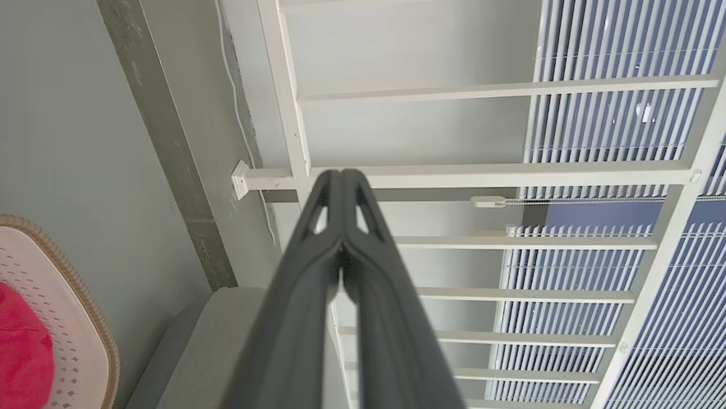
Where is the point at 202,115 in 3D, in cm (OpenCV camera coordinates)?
(-32.7, -18.1, 78.4)

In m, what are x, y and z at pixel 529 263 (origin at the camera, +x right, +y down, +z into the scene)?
(0.448, 0.156, 1.150)

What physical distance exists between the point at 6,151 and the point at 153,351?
1.503 ft

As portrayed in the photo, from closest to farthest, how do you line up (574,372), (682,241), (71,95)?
(71,95) → (682,241) → (574,372)

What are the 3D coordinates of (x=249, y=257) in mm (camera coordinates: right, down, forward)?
(-294, 138, 1045)

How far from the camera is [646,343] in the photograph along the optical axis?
1380 mm

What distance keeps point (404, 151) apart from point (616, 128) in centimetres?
49.7

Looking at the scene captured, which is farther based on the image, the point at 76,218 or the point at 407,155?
the point at 407,155

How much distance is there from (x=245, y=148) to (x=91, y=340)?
2.083 feet

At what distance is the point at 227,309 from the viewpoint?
73.7 cm

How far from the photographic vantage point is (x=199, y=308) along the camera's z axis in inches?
29.81

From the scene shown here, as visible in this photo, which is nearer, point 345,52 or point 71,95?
point 71,95

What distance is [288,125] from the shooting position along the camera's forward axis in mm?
837

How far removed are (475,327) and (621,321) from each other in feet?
1.288

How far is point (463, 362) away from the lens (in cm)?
140.7

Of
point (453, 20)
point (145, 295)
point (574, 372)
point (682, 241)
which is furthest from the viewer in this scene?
point (574, 372)

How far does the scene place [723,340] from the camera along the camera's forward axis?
1355 millimetres

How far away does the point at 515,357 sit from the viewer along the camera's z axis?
4.475 ft

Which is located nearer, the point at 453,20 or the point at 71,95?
the point at 71,95

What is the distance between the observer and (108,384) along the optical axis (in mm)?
458

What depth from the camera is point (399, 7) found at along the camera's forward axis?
0.913m

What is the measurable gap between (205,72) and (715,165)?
4.029 feet

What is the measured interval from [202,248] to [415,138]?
62.2 cm
